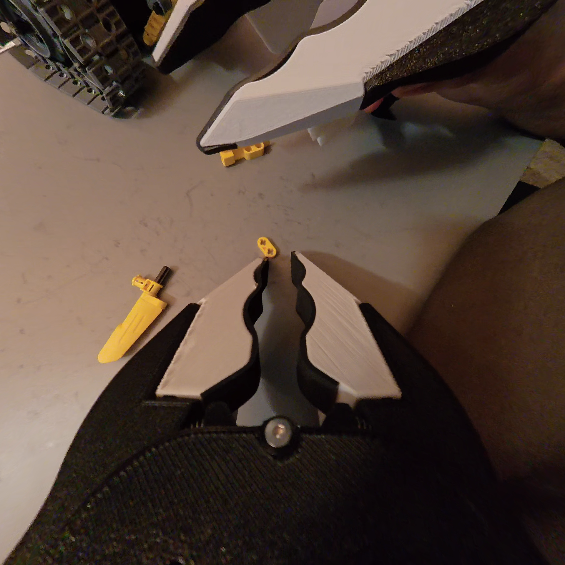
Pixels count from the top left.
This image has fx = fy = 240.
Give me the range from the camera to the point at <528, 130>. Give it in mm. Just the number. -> 193
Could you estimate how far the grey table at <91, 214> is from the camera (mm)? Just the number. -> 154
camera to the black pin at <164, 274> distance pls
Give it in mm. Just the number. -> 144
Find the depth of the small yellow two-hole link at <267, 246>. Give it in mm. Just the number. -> 156
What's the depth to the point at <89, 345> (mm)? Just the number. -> 136
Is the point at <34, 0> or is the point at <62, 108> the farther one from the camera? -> point at <62, 108>
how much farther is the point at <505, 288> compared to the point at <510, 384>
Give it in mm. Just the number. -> 23
